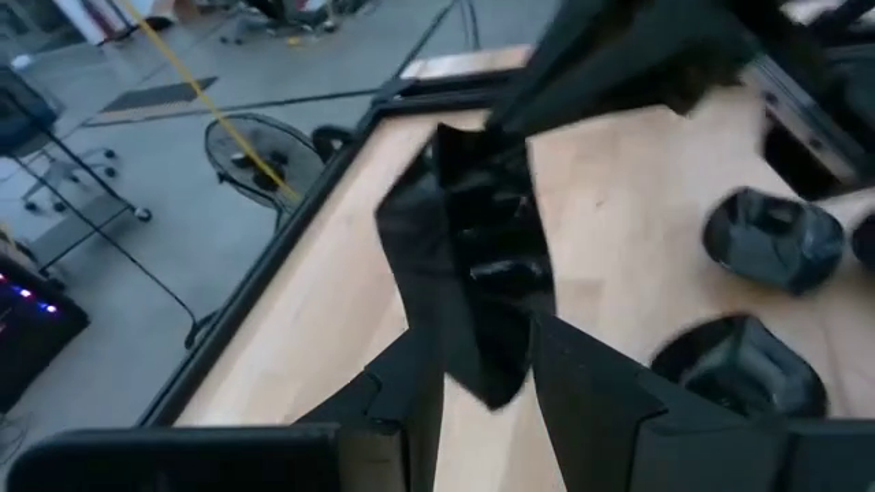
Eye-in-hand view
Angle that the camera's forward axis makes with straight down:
47 degrees
